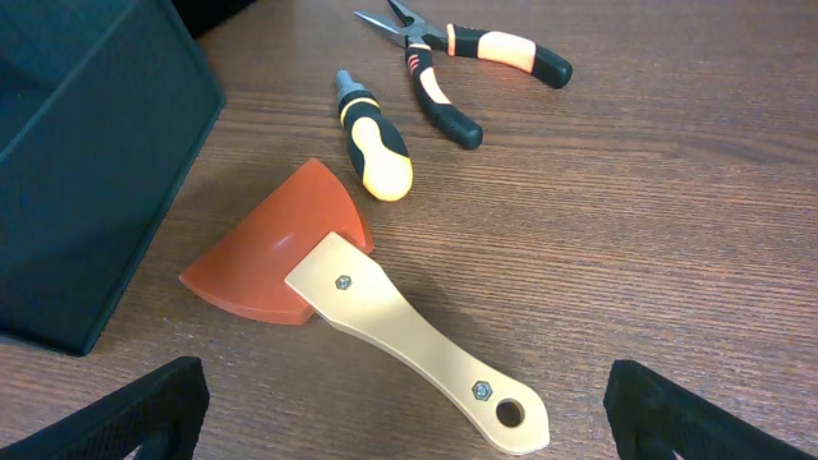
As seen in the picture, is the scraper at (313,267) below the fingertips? No
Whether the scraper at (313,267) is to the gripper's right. No
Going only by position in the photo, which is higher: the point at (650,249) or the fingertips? The point at (650,249)
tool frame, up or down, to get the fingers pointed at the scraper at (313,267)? down
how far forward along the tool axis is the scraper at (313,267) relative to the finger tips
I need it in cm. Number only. 10
